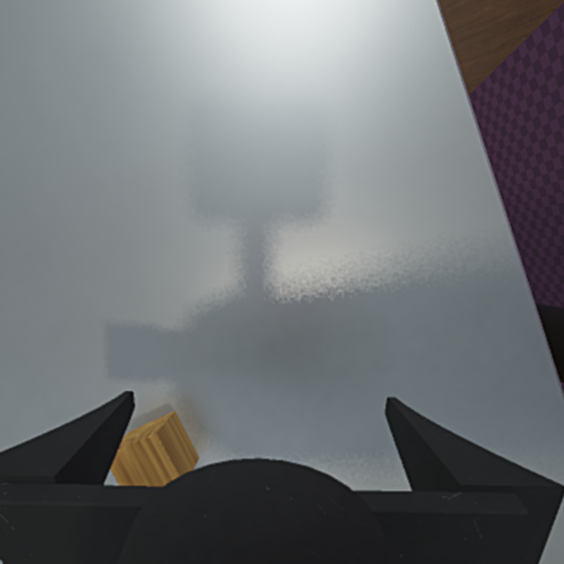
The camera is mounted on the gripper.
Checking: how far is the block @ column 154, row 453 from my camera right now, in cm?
~16.4 centimetres
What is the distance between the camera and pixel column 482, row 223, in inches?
~7.2 inches
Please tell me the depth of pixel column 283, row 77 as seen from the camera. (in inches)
~7.3 inches
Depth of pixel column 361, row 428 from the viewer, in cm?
~18.9 centimetres
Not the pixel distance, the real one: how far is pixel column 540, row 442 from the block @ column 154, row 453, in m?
~0.182 metres
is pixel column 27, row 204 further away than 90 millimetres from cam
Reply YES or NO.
YES
